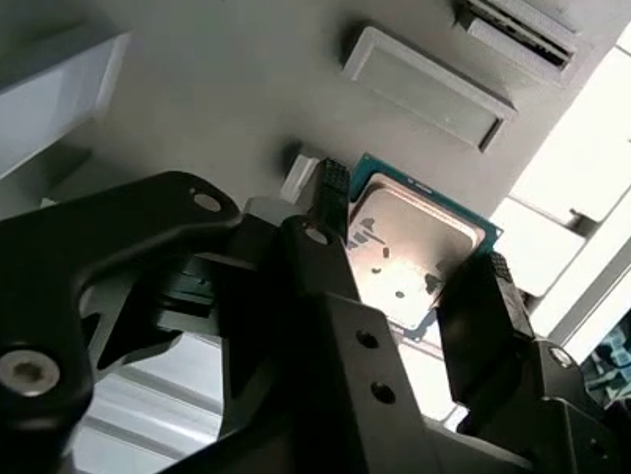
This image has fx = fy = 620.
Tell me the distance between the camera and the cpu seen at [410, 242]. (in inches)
5.7 in
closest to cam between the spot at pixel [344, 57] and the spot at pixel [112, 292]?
the spot at pixel [112, 292]
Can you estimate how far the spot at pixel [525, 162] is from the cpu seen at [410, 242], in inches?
3.8 in
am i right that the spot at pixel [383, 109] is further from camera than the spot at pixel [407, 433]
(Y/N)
Y
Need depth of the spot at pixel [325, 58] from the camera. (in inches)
8.4 in
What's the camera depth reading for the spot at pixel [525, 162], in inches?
8.7 in
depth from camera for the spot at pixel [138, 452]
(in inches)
12.4 in
